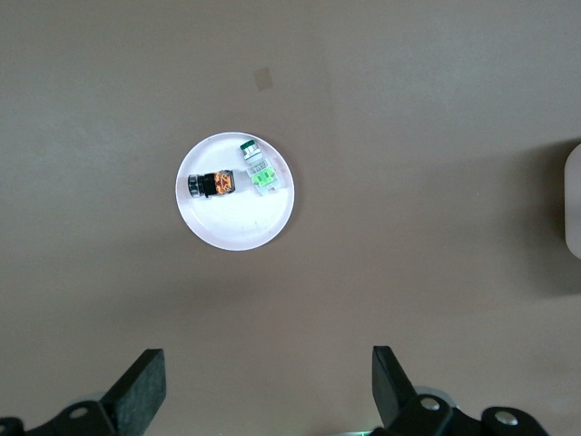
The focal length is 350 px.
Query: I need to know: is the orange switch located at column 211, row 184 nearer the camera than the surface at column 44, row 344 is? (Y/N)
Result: Y.
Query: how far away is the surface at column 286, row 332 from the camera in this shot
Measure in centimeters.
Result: 61 centimeters.
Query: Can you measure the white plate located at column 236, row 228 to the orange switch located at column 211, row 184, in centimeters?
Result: 8 centimeters.
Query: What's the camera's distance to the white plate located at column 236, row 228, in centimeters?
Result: 57 centimeters.
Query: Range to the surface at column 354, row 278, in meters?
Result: 0.59 meters.
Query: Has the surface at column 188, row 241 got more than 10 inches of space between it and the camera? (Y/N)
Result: Y.
